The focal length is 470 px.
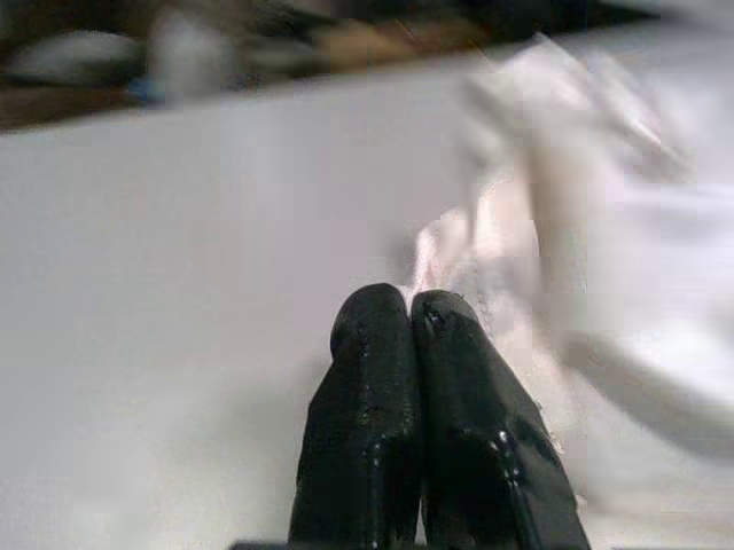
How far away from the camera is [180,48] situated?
0.939m

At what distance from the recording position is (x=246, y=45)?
0.961m

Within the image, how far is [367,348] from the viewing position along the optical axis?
0.071 m

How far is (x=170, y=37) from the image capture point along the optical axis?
3.042 feet

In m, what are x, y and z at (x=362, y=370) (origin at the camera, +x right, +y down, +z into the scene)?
(-0.001, 0.013, 0.067)

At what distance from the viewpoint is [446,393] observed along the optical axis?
0.065m

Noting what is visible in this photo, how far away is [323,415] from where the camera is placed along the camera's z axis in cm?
6.4

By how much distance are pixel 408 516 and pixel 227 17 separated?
3.531 feet

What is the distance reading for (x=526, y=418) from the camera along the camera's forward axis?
62 millimetres

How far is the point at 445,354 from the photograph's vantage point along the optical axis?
2.79 inches

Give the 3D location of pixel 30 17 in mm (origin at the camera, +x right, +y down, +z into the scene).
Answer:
(-669, -517, 906)

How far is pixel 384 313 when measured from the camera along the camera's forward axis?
0.080 metres

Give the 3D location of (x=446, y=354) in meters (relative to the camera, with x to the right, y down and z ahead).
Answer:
(0.012, 0.012, 0.071)

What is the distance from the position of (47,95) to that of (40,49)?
0.379 ft
